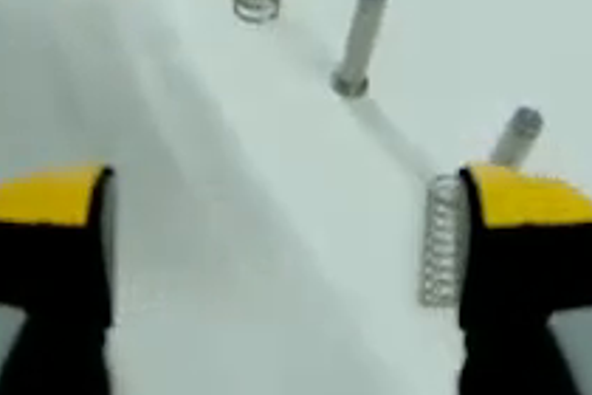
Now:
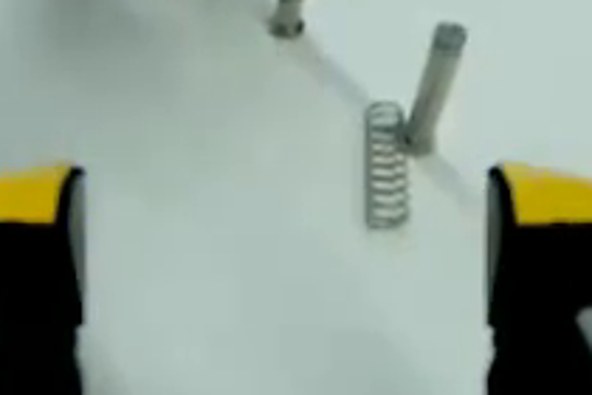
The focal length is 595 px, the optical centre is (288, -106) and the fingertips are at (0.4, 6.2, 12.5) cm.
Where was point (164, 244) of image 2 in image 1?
[208, 304]
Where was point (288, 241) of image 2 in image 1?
[338, 312]
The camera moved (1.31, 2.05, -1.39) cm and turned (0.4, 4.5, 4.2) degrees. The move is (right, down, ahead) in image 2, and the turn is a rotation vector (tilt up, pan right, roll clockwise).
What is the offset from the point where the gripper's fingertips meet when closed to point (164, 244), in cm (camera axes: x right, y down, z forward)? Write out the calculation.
In image 1: (208, 304)
Lens distortion: too large to triangulate
Estimated depth ≈ 16.6 cm
Right of the camera ≈ -4.0 cm
Down from the camera ≈ 11.3 cm
Offset = (right, down, depth) - fingertips = (-4.0, 11.3, 16.6) - (0.4, 6.2, 12.5) = (-4.4, 5.1, 4.1) cm
Is that point where the fingertips would close? no
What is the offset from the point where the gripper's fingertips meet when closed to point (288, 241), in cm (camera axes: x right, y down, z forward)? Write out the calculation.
In image 1: (338, 312)
Lens distortion: too large to triangulate
Estimated depth ≈ 17.3 cm
Right of the camera ≈ 0.0 cm
Down from the camera ≈ 11.5 cm
Offset = (right, down, depth) - fingertips = (0.0, 11.5, 17.3) - (0.4, 6.2, 12.5) = (-0.4, 5.3, 4.8) cm
Is that point where the fingertips would close? no
